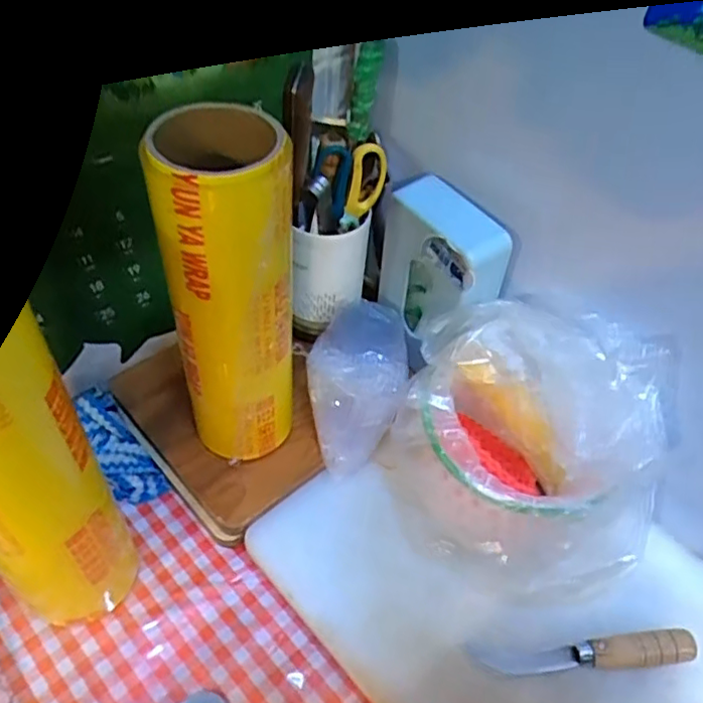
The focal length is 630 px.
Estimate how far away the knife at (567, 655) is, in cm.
51.3
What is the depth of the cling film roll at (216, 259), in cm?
50.9
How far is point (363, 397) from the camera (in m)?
0.585
